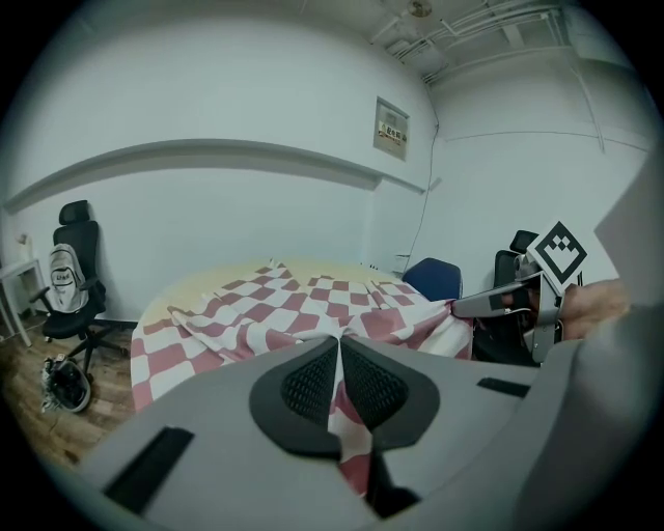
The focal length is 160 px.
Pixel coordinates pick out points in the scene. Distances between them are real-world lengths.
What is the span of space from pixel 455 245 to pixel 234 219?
202.4cm

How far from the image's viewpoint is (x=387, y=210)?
1.478 meters

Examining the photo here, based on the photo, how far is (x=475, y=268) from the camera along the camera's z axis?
123.1 cm

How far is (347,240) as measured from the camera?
1.483 m

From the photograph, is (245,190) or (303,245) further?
(303,245)

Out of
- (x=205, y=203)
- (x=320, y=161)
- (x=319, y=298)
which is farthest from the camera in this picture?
(x=320, y=161)

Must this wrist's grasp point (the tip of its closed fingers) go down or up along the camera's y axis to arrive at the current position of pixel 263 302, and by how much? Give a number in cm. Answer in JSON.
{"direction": "down", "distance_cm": 6.2}

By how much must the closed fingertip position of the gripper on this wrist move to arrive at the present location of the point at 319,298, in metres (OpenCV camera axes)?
(-0.058, 0.060, 0.391)

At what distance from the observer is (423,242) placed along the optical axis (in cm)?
171.2

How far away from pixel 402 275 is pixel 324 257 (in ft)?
3.418

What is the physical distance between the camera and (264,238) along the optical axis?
3.688ft

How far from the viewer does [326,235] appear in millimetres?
1367

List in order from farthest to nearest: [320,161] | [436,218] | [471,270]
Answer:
[436,218], [471,270], [320,161]

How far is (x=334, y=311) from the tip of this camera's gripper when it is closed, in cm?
34.0

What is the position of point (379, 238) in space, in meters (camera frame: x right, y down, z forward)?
(0.456, -0.258, 1.547)

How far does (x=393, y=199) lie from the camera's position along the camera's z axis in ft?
4.826

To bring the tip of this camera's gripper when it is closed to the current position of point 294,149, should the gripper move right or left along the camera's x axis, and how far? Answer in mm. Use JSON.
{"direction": "left", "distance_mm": 284}

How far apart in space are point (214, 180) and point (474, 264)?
2303 mm

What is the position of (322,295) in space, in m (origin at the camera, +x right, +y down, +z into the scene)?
(-0.041, 0.108, 0.523)

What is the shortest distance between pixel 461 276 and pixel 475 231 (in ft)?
2.552

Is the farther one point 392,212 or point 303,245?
point 392,212

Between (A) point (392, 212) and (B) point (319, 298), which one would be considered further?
(A) point (392, 212)

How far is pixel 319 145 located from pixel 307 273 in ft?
2.980

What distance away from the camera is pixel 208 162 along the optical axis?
776 mm

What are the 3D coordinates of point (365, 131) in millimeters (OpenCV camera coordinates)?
(259, -1094, 1056)

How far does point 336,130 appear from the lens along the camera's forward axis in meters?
0.958

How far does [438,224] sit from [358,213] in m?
0.940
